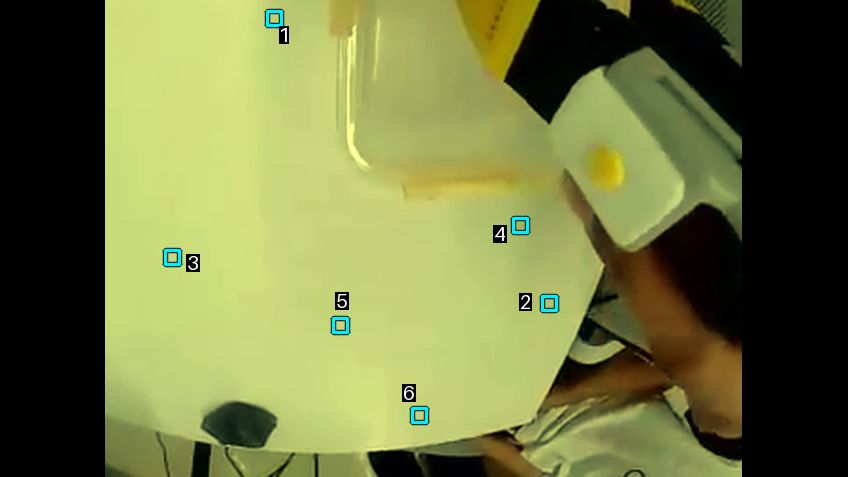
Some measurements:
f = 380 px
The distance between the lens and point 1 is 6.2 inches.
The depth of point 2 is 12.5 inches.
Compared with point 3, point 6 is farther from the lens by 6.4 inches.
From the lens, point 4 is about 10.2 inches away.
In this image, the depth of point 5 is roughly 11.2 inches.
